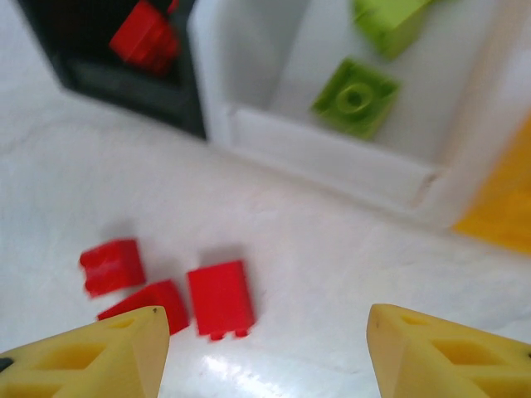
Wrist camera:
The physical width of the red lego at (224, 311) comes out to 3.4 centimeters.
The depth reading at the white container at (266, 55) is 17.1 centimeters.
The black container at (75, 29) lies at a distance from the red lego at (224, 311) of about 19.2 centimeters.
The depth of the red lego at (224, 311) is 18.3 centimeters.
